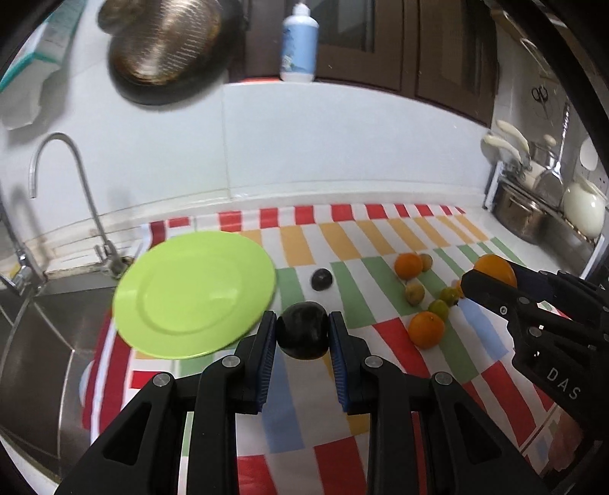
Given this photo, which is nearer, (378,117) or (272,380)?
(272,380)

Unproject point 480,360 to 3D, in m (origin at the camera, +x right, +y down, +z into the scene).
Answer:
(0.211, 0.120, 0.197)

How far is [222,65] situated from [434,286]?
450 millimetres

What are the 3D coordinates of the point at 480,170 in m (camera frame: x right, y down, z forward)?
(0.520, -0.256, 0.498)

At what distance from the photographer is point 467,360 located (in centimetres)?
20.0

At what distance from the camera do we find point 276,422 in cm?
16.2

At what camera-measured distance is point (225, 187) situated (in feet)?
1.270

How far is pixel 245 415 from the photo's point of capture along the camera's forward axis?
0.165 m

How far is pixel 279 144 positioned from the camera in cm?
36.4

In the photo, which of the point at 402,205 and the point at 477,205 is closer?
the point at 402,205

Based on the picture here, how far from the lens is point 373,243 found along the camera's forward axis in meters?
0.377

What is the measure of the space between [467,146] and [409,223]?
0.303 meters

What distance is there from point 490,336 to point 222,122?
503 millimetres

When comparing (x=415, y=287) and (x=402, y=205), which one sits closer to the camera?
(x=415, y=287)

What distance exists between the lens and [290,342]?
0.107 meters

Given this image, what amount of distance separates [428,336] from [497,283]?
0.407 feet

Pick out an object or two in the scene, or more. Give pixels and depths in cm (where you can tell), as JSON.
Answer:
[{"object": "steel sink", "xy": [46, 328]}, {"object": "round lime-green plate", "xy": [194, 293], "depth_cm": 27.0}]

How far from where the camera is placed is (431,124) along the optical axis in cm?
38.9
